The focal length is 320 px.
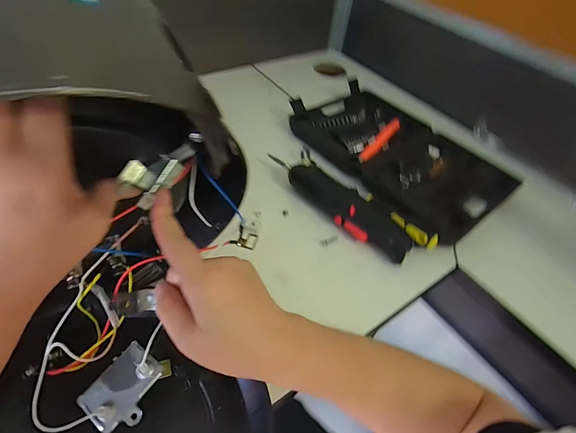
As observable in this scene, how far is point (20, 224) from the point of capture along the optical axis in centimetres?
15.5

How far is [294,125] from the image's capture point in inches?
22.10

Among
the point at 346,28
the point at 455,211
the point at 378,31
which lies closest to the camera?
the point at 455,211

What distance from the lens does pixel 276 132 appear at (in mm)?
564

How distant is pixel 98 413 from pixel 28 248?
175 millimetres

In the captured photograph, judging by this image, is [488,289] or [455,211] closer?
[488,289]

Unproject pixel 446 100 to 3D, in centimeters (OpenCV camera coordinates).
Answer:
(31.2, -22.9, 63.5)

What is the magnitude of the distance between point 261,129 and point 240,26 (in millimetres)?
284

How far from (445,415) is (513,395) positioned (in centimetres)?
28.8

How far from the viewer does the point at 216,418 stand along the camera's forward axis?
0.273m

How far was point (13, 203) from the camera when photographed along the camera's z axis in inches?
5.93

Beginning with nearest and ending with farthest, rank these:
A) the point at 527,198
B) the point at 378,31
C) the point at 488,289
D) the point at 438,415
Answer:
the point at 438,415 → the point at 488,289 → the point at 527,198 → the point at 378,31

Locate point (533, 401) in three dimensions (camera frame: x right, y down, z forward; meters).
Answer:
(0.338, 0.254, 0.442)

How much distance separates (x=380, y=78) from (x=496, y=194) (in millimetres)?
381

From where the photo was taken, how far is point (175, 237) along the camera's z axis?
0.720 feet

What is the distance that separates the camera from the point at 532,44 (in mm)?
508

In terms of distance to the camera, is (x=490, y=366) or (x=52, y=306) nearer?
(x=52, y=306)

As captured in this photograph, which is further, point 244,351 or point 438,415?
point 438,415

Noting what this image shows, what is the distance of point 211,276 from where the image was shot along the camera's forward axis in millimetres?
205

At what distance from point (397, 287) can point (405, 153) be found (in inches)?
10.31

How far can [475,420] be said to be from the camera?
0.878ft

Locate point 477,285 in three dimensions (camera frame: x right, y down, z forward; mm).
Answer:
(237, 86, 402)

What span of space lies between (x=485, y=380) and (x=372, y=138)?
0.418m
